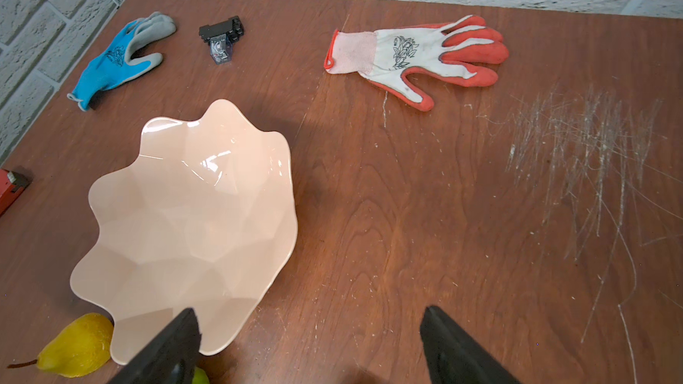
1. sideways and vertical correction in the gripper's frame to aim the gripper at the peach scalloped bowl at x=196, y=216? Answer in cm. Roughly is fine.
left 14, then down 11
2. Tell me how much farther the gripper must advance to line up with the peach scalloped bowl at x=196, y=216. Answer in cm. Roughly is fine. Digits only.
21
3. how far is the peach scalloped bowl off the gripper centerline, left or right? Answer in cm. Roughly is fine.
left 14
